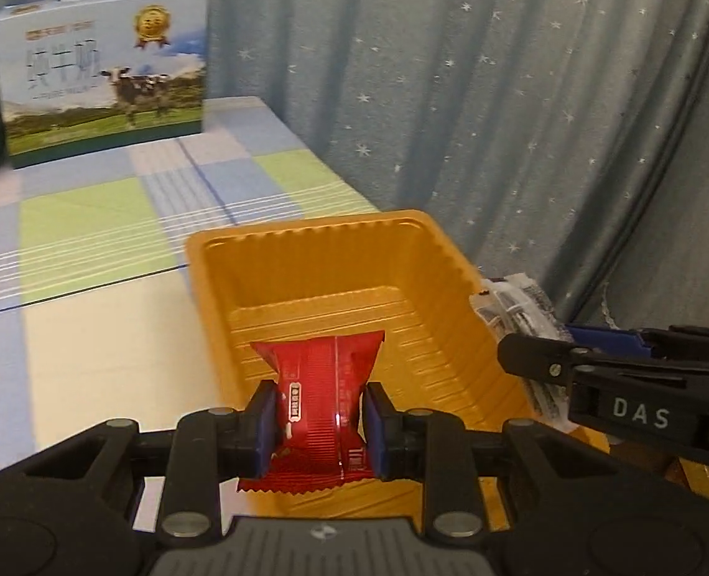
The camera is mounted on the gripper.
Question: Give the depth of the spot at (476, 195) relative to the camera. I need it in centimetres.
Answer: about 113.6 centimetres

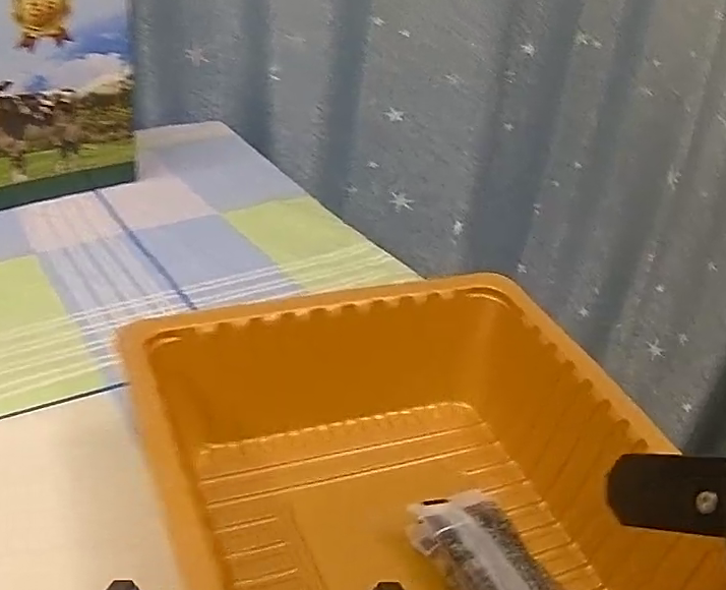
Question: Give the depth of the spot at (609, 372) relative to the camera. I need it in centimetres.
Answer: about 119.4 centimetres

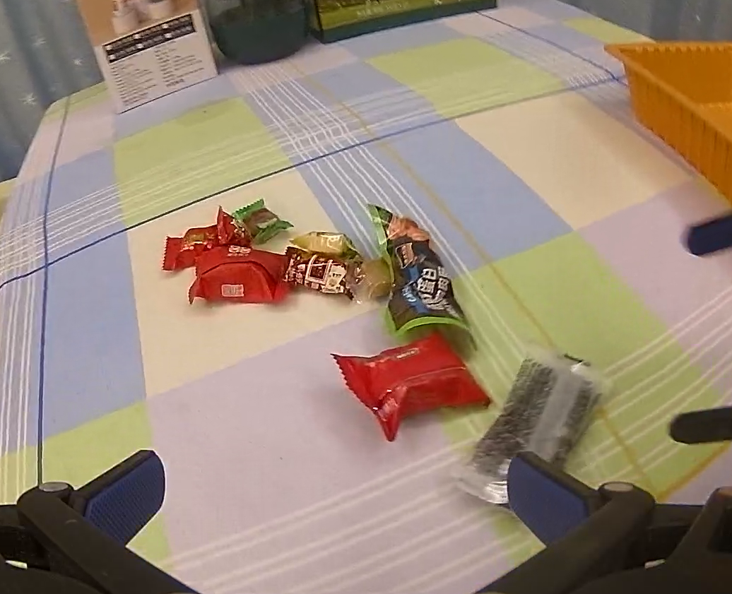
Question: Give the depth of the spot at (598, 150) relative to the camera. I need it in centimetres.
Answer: about 41.4 centimetres

